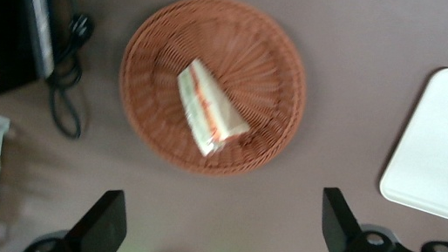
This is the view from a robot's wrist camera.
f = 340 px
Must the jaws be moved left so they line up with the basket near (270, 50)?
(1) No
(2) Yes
1
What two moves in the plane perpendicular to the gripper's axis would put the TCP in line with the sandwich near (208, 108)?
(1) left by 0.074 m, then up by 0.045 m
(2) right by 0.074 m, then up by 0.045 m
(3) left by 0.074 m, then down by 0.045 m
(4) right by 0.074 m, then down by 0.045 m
3
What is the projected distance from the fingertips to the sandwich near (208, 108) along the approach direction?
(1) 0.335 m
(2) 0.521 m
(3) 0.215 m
1
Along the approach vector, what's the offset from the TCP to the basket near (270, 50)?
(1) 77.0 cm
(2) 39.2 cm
2
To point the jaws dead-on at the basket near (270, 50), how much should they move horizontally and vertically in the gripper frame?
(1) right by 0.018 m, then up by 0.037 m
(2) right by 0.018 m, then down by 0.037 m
1
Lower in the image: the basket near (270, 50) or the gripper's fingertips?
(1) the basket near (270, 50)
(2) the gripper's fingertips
2
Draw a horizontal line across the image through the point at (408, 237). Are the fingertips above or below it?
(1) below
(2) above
2
